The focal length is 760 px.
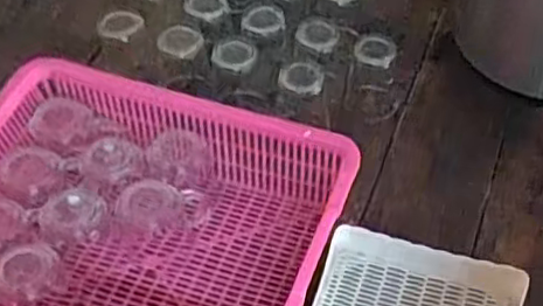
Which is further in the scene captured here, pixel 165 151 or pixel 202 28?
pixel 202 28

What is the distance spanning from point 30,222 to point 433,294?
0.419 meters

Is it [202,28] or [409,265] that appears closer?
[409,265]

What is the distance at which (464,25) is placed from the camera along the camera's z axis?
3.891 ft

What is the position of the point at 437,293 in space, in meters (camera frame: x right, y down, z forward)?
(0.178, 0.152, 0.801)

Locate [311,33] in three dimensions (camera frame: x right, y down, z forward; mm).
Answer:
(51, -145, 955)

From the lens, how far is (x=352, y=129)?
1010 mm

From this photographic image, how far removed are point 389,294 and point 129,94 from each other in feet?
1.184

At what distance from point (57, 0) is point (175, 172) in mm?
415

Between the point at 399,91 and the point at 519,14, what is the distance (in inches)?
13.09

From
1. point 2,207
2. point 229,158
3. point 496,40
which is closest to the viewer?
point 2,207

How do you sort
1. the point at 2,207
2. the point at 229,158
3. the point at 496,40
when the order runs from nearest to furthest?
the point at 2,207 < the point at 229,158 < the point at 496,40

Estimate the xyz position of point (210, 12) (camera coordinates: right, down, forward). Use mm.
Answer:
(-70, -170, 982)

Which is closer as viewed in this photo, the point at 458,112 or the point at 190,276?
the point at 190,276

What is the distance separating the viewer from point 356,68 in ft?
3.059

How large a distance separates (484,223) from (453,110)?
15.8 cm

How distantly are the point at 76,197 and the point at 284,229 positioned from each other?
21.9cm

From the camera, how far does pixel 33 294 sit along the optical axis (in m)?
0.752

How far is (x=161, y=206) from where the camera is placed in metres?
0.806

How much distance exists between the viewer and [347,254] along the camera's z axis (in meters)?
0.825

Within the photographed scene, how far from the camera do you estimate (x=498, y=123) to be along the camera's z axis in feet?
3.008

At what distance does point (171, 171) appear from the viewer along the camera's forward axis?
0.840m

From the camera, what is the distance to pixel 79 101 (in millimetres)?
907
